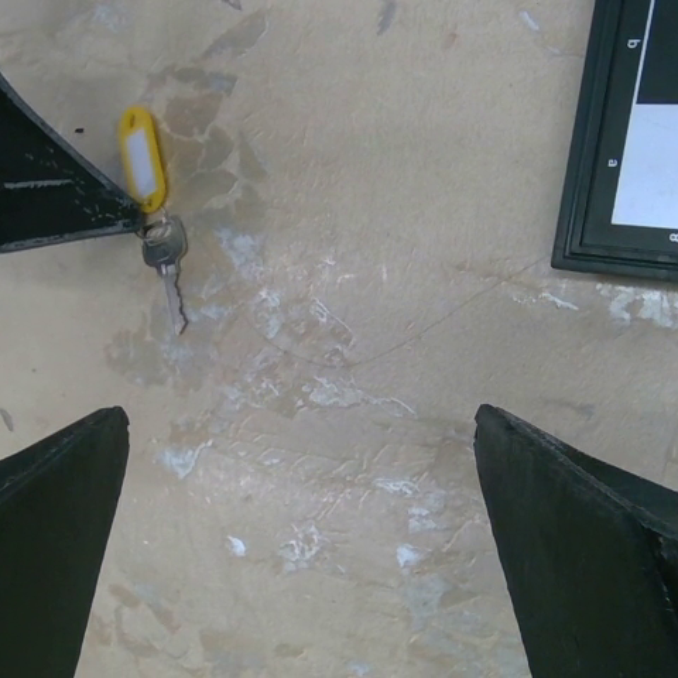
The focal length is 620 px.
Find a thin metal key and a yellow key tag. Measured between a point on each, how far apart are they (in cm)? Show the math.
Thin metal key: pixel (164, 239), depth ≈ 28.0 cm
Yellow key tag: pixel (139, 133), depth ≈ 27.9 cm
Difference across the image ≈ 5.0 cm
Depth difference = 28.0 - 27.9 = 0.1 cm
Distance = √(difference across the image² + depth difference²) = √(5.0² + 0.1²) = 5.0 cm
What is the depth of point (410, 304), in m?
0.235
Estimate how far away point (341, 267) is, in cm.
24.6
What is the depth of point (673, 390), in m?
0.200
